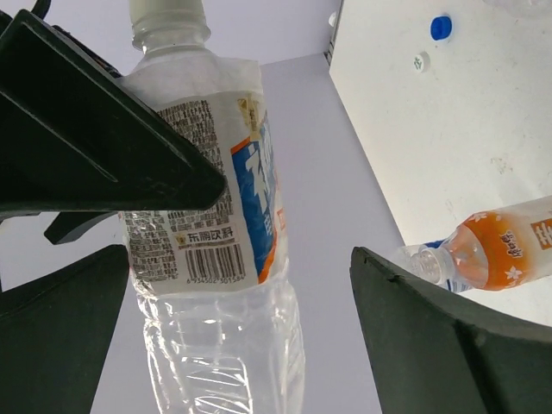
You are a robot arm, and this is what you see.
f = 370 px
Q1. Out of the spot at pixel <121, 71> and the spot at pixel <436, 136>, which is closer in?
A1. The spot at pixel <436, 136>

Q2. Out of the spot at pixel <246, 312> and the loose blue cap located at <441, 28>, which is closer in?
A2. The spot at pixel <246, 312>

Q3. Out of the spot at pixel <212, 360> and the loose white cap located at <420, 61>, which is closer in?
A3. The spot at pixel <212, 360>

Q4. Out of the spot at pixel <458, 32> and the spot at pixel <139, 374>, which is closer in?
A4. The spot at pixel <458, 32>

